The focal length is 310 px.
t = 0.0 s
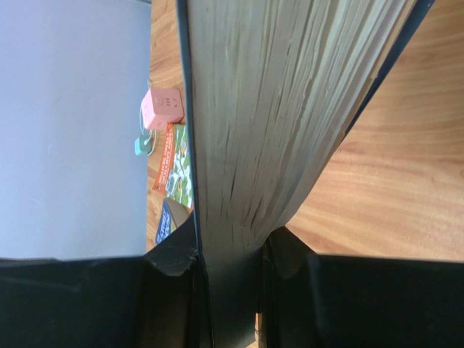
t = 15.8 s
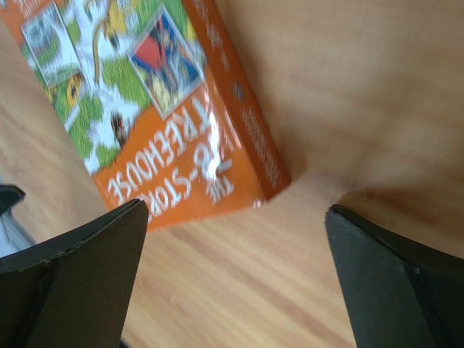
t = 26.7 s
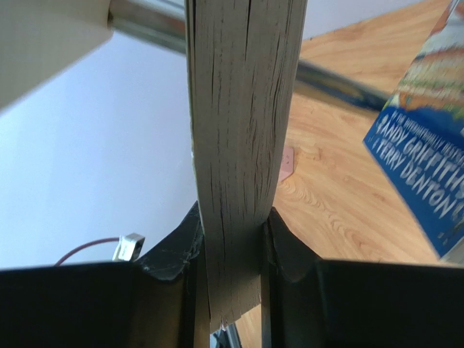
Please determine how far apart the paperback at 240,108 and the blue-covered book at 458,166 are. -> Around 14.0 cm.
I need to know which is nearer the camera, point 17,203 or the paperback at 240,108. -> The paperback at 240,108 is closer.
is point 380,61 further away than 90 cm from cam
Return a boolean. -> false
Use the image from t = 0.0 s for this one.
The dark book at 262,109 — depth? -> Maybe 7.5 cm.
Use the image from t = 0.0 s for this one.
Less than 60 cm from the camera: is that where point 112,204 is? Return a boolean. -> false
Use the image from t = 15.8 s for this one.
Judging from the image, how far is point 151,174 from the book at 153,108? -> My estimate is 3.9 cm.
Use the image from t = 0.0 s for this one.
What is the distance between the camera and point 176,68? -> About 61.9 cm.
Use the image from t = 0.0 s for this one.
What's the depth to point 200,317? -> It's roughly 9.1 cm from the lens.
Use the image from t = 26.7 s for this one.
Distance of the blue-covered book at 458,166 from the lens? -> About 16.1 cm.
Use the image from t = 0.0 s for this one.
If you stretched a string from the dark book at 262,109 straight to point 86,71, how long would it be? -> Looks like 78.2 cm.
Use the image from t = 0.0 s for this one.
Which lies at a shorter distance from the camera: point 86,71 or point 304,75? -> Point 304,75 is the nearer one.
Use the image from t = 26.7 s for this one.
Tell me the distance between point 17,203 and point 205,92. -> I get 95.0 cm.
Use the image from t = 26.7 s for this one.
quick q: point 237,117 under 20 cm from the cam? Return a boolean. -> true
